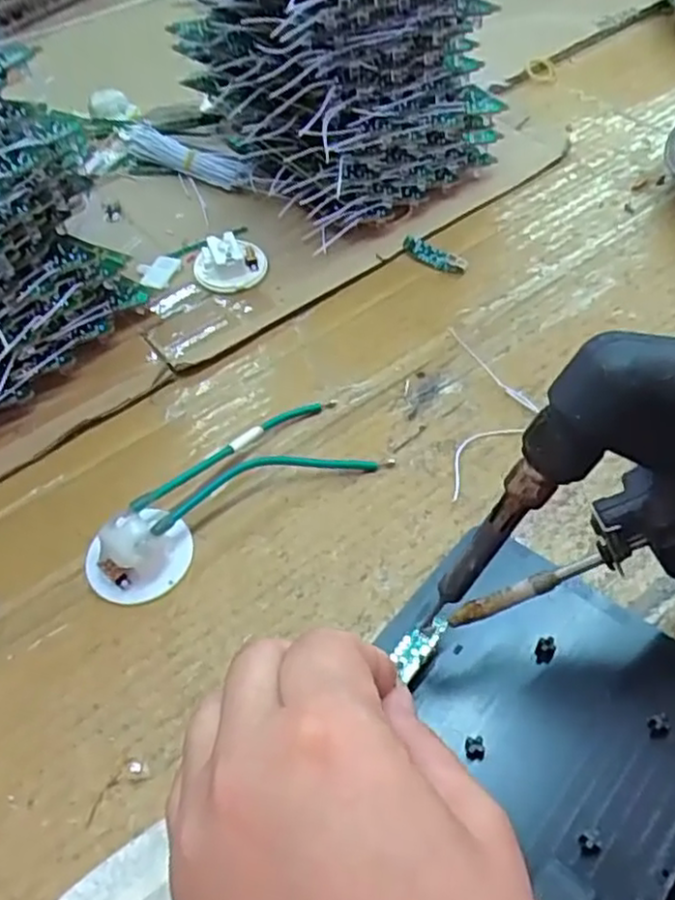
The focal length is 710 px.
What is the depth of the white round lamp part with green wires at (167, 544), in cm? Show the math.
Edge pixels: (104, 601), (357, 458)
Real size ≈ 12.1 cm
Size in the image = √((357 − 104)² + (601 − 458)²) = 291 px
Depth = focal length × real size / size in the image = 710 × 12.1 / 291 = 29.5 cm
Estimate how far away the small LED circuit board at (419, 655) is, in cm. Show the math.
Edge pixels: (446, 620), (400, 679)
Real size ≈ 2.5 cm
Size in the image = √((446 − 400)² + (679 − 620)²) = 75 px
Depth = focal length × real size / size in the image = 710 × 2.5 / 75 = 23.7 cm
